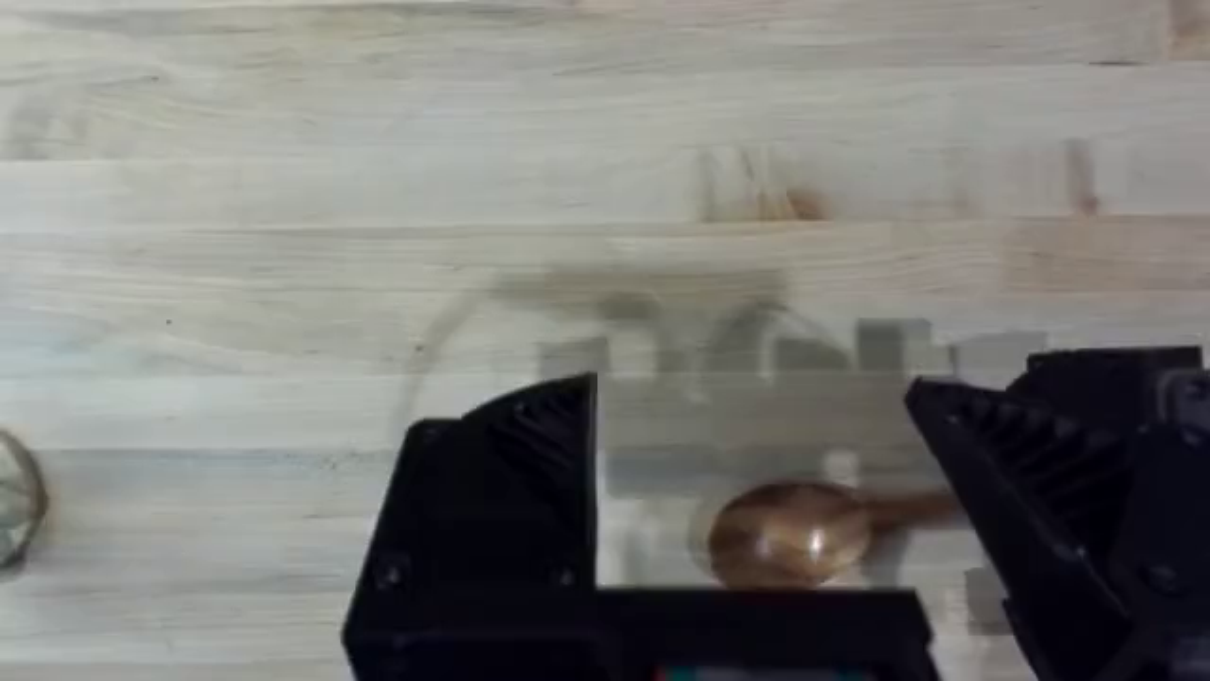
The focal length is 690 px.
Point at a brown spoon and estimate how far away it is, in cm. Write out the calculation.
Position in the image: (796, 530)
Opposite edges: (833, 485), (833, 576)
Apparent span = 576 - 485 = 91 px
Physical span ≈ 5.2 cm
Distance from the camera = focal length * physical span / apparent span = 690 * 5.2 / 91 = 39.4 cm
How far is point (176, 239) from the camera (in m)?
0.436
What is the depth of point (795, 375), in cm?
42.4
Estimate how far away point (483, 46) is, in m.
0.427
